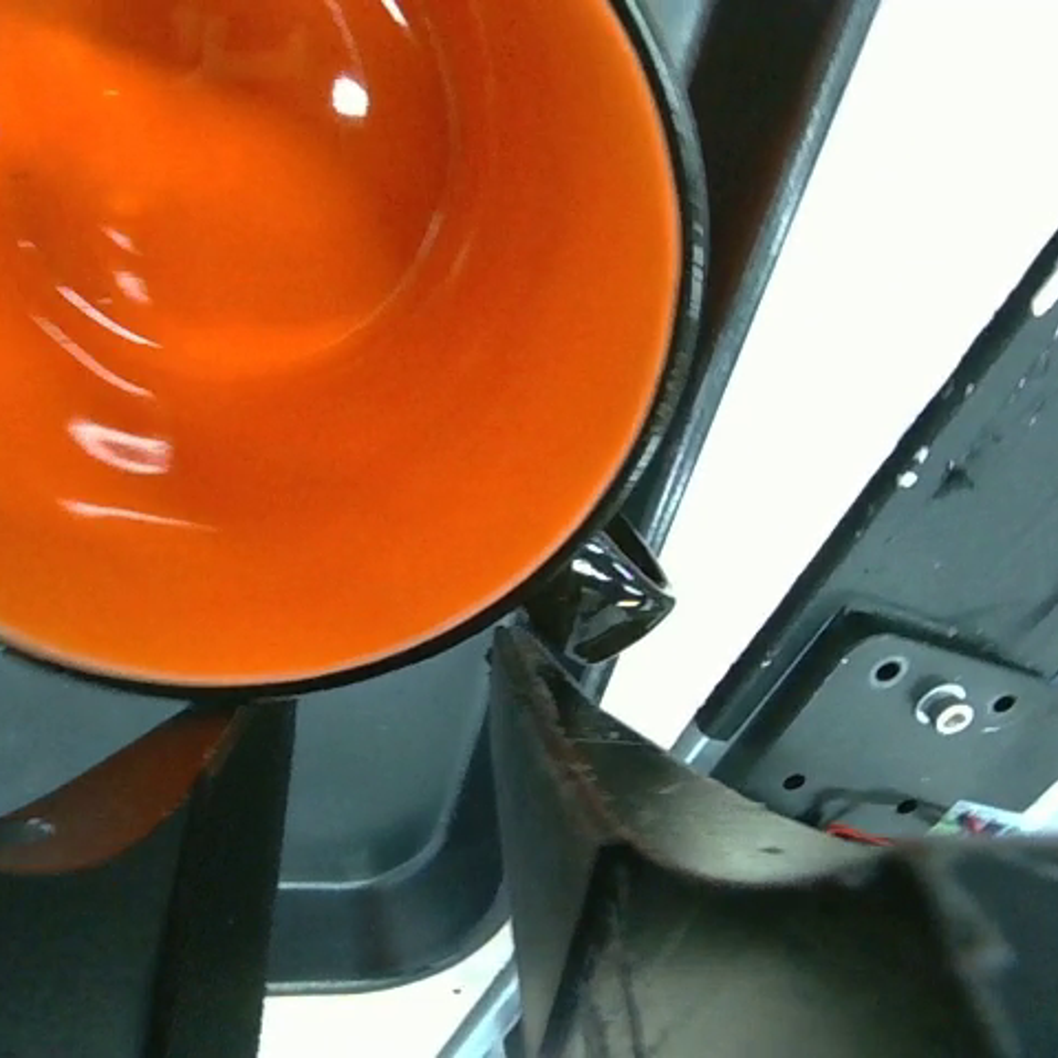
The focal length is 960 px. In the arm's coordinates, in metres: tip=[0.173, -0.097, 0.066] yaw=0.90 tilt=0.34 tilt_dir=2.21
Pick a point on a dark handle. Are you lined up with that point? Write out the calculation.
Dark handle: pixel (607, 600)
Spot straight below the gripper: (369, 488)
Offset right in the picture ≈ 0.028 m
Offset up in the picture ≈ 0.018 m (measured in the arm's xy plane; from this camera angle, the point appears below the landing spot)
Picture right, in the arm's axes = (cos(yaw), sin(yaw)) = (cos(0.90), sin(0.90)) = (0.622, 0.783)
Picture up, in the arm's axes = (-sin(yaw), cos(yaw)) = (-0.783, 0.622)
Move = offset right × picture right + offset up × picture up = 0.028 × (0.622, 0.783) + 0.018 × (-0.783, 0.622) = (0.003, 0.033) m
Target = tip + move = (0.173, -0.097) + (0.003, 0.033) = (0.176, -0.064) m
Length of the move = √(0.003² + 0.033²) = 0.033 m
Lined up (within 0.02 m)? 0.033 ≥ 0.02, so no
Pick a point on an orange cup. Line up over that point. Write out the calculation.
Orange cup: pixel (199, 285)
Spot straight below the gripper: (369, 488)
Offset right in the picture ≈ -0.027 m
Offset up in the picture ≈ 0.050 m
Picture right, in the arm's axes = (cos(yaw), sin(yaw)) = (cos(0.90), sin(0.90)) = (0.622, 0.783)
Picture up, in the arm's axes = (-sin(yaw), cos(yaw)) = (-0.783, 0.622)
Move = offset right × picture right + offset up × picture up = -0.027 × (0.622, 0.783) + 0.050 × (-0.783, 0.622) = (-0.056, 0.010) m
Target = tip + move = (0.173, -0.097) + (-0.056, 0.010) = (0.117, -0.087) m
Length of the move = √((-0.056)² + 0.010²) = 0.057 m
Already lined up (within 0.02 m)? 0.057 ≥ 0.02, so no
